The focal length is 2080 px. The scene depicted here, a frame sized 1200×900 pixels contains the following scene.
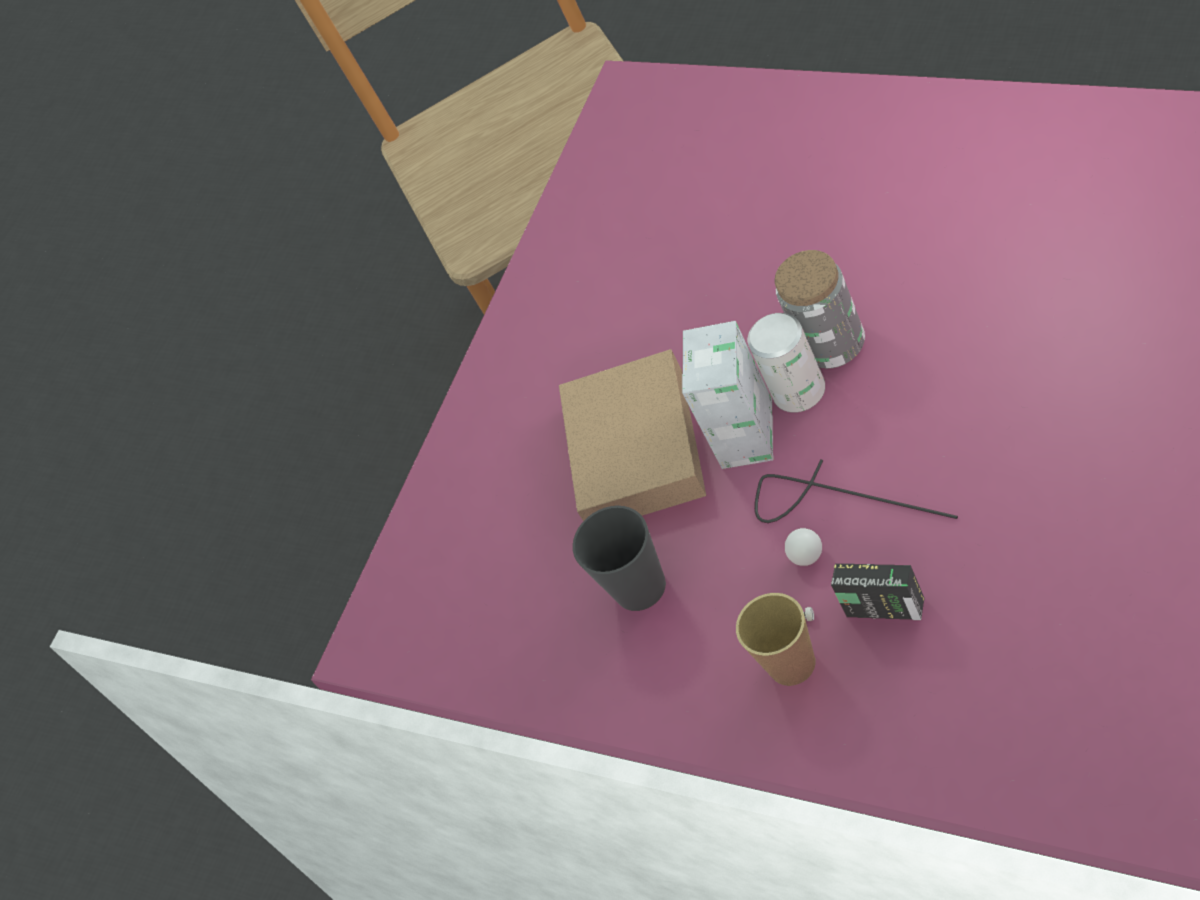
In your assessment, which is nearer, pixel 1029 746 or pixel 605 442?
pixel 1029 746

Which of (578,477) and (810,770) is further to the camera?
(578,477)

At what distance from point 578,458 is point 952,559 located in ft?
1.577

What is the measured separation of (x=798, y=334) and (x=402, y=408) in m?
1.602

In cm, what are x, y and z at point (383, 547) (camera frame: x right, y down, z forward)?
(-27.3, 12.3, 262.8)

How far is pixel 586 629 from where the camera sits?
245.6 cm

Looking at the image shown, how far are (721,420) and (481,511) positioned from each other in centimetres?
35.5

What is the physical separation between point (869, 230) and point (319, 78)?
2.183 m

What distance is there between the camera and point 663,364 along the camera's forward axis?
2.580m

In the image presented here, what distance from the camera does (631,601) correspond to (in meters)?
2.422

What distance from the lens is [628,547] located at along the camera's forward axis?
245.4cm

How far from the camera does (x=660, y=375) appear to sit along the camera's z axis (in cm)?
257.2

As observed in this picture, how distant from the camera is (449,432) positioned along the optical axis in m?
2.698

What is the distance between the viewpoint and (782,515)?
2449mm

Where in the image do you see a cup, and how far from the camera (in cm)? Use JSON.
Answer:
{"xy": [777, 637], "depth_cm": 233.7}

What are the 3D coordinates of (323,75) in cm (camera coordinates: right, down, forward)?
(-60.4, -81.7, 454.2)

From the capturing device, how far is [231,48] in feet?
15.429
